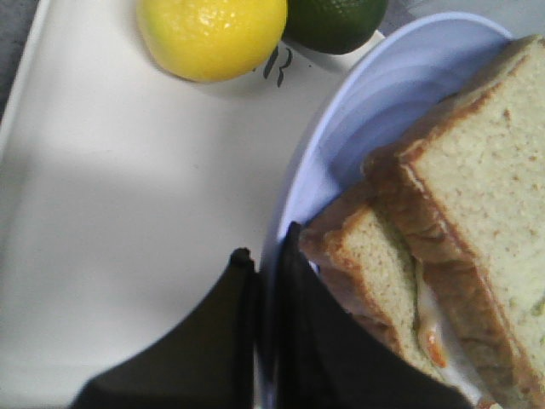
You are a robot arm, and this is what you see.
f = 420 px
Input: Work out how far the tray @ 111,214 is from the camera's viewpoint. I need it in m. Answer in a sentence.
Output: The distance between the lens and the tray @ 111,214 is 0.19 meters.
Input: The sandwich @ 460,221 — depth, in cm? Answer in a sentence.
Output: Measured from the camera, the sandwich @ 460,221 is 14 centimeters away.
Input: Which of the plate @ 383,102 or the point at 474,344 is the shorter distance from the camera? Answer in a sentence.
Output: Of the plate @ 383,102 and the point at 474,344, the shallower in depth is the point at 474,344.
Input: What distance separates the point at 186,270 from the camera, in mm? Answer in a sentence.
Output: The point at 186,270 sits 209 millimeters from the camera.
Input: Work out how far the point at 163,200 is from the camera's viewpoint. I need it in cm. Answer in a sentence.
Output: The estimated depth of the point at 163,200 from the camera is 20 centimeters.
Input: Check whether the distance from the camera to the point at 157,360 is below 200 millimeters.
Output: Yes.
